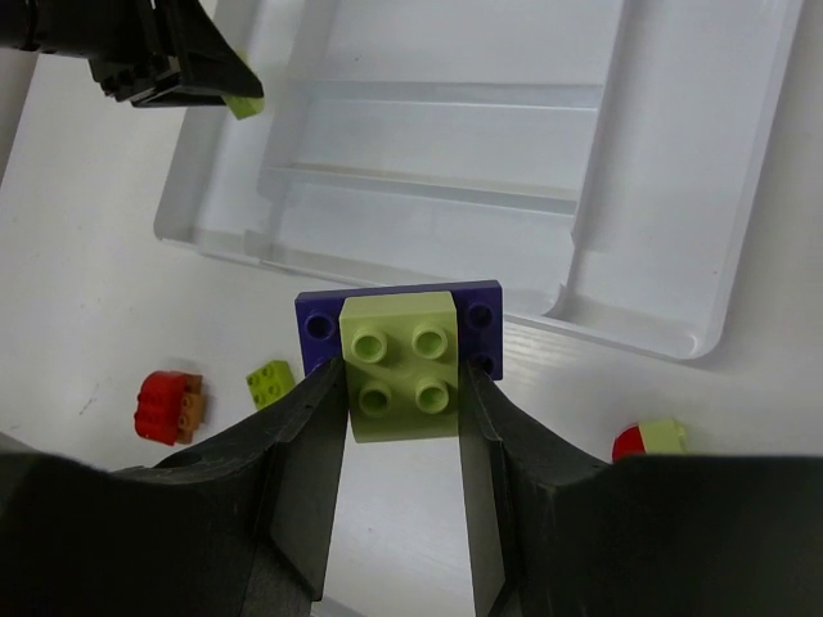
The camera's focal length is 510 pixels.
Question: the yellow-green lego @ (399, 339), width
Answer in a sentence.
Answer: The width across the yellow-green lego @ (399, 339) works out to 3.1 cm.

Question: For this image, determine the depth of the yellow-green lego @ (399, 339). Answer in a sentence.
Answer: From where the picture was taken, the yellow-green lego @ (399, 339) is about 13.6 cm away.

